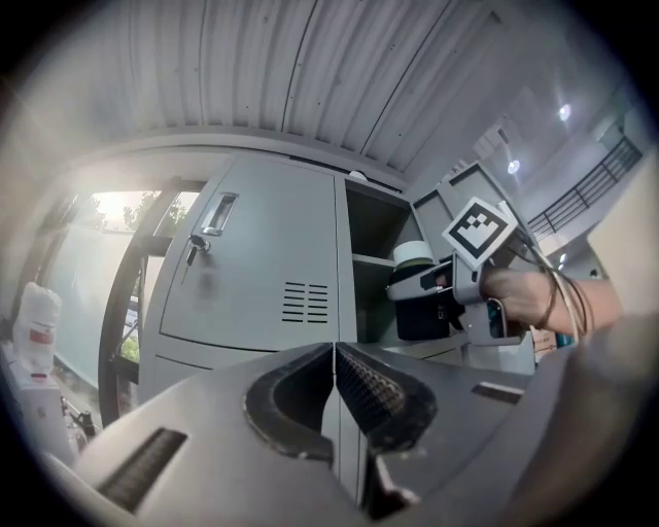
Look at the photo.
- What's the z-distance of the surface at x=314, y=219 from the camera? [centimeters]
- 29.3 cm.
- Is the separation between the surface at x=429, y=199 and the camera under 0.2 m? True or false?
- false
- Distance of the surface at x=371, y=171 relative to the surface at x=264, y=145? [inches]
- That's roughly 33.0 in.
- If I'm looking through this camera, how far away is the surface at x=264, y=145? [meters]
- Depth: 0.912 m.
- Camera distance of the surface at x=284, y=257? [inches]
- Approximately 9.5 in.
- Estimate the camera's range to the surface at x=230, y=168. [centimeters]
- Roughly 28.5 cm from the viewpoint.
